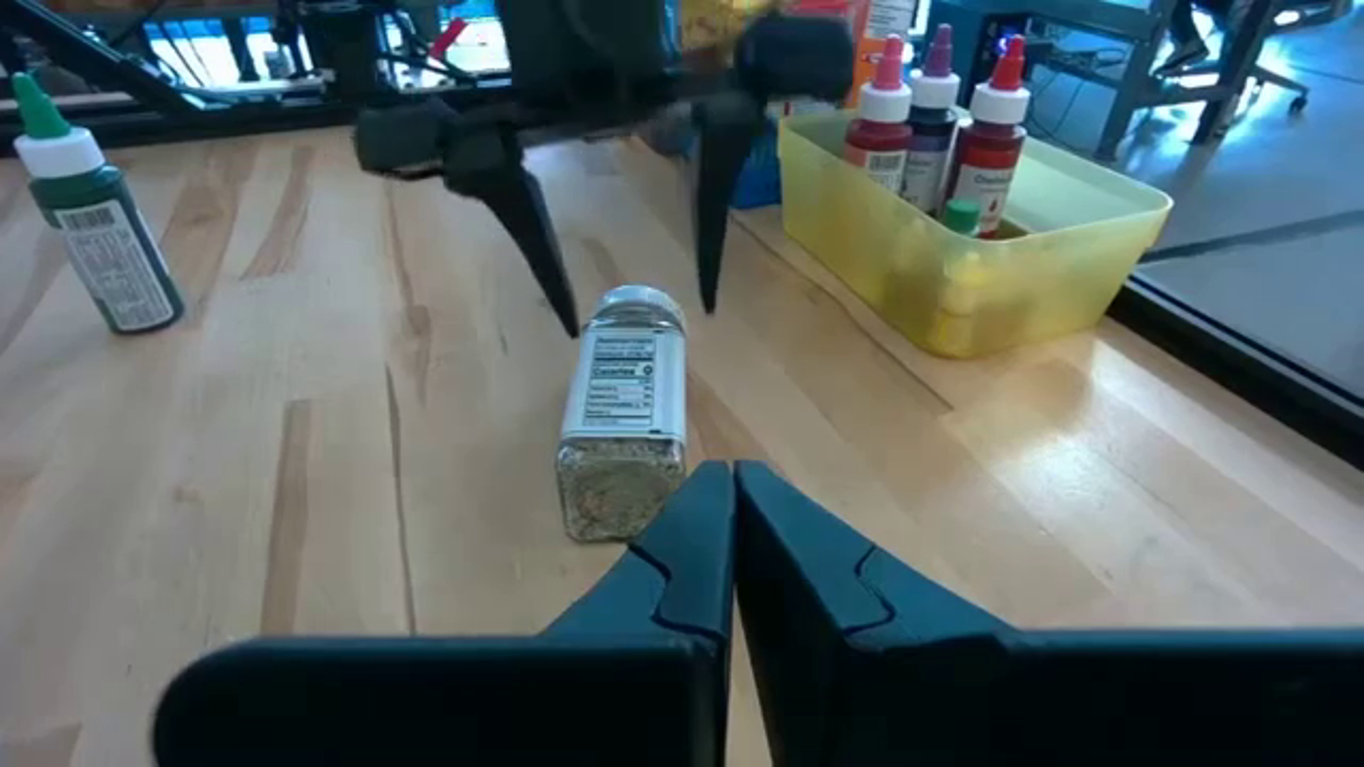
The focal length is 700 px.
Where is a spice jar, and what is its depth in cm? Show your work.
Location: (623, 444)
Edge pixels: (565, 413), (685, 413)
Apparent size = 685 - 565 = 120 px
True size ~ 4.0 cm
Distance = focal length * true size / apparent size = 700 * 4.0 / 120 = 23.3 cm
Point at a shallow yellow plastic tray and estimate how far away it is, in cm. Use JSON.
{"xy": [977, 297], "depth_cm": 30.9}
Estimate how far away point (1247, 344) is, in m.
0.319
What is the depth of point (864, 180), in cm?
34.2
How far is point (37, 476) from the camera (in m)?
0.271
